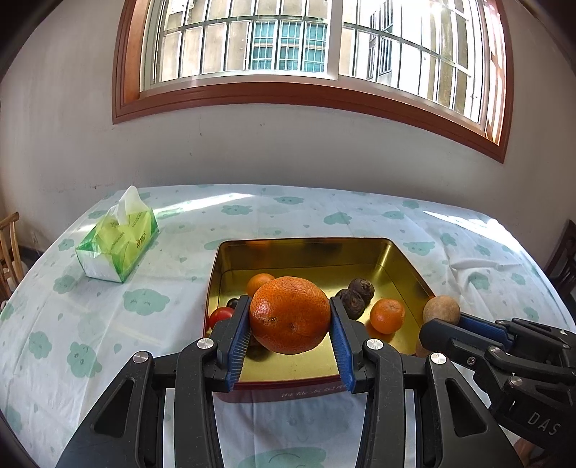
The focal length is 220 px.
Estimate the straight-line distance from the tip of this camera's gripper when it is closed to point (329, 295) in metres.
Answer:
0.15

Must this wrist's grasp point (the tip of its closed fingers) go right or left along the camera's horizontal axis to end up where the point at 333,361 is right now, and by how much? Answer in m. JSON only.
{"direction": "right", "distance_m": 0.044}

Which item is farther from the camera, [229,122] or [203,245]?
[229,122]

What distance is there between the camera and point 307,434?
131 mm

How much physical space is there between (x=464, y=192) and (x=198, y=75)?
1093 mm

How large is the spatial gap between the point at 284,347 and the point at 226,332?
3.0 centimetres

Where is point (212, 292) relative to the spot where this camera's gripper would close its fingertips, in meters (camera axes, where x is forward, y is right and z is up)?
(0.078, -0.076, -0.014)

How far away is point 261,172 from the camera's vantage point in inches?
25.59

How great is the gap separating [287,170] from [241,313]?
604 millimetres

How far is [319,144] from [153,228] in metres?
0.50

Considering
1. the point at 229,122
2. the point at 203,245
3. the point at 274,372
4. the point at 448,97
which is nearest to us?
the point at 274,372

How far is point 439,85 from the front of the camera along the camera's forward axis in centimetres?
60.2

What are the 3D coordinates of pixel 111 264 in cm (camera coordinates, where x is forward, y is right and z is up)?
(22.7, -24.0, -2.7)

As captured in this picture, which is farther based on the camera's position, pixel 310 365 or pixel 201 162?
pixel 201 162

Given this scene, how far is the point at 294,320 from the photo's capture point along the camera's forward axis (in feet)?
0.32

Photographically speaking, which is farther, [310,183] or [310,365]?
[310,183]

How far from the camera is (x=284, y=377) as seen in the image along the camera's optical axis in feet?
0.58

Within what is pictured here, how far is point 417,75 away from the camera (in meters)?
0.60

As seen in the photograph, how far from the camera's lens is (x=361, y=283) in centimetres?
25.6

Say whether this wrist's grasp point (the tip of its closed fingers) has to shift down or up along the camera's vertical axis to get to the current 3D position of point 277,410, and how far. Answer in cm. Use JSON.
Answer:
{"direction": "down", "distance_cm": 10.7}

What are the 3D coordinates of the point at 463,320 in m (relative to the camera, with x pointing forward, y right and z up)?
(0.104, 0.112, -0.050)

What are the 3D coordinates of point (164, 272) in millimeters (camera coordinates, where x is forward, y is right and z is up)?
(275, -175, -40)

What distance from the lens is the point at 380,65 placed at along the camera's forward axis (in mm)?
599

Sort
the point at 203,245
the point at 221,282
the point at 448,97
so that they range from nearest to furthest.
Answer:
the point at 221,282
the point at 203,245
the point at 448,97

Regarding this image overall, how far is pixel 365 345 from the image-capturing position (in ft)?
0.25

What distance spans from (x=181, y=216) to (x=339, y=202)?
1.151ft

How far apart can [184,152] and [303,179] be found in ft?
1.29
